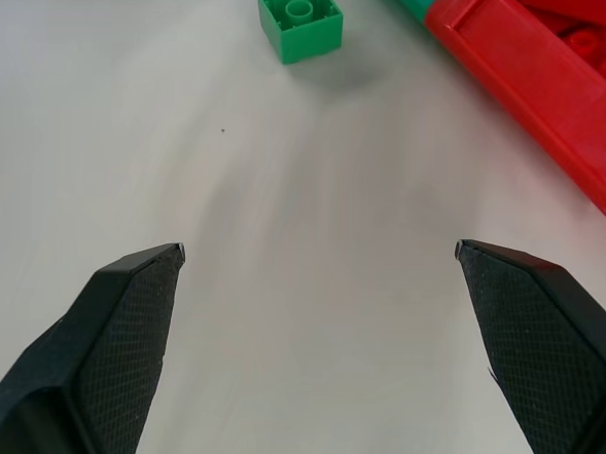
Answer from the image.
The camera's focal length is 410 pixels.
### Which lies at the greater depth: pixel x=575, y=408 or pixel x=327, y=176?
pixel x=327, y=176

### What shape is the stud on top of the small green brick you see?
Round, like a short cylinder

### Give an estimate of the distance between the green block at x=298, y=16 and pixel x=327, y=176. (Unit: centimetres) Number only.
7.8

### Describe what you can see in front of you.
I'm looking down at a pale, smooth surface, with my two dark, textured gripper fingers at the lower left and lower right. A small green toy brick sits near the top edge, and a larger red plastic object fills the upper right corner. There is nothing between my fingers.

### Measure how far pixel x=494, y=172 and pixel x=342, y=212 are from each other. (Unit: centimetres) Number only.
7.1

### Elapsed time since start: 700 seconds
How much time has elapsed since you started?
700 seconds

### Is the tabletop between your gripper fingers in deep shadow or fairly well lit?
Fairly well lit

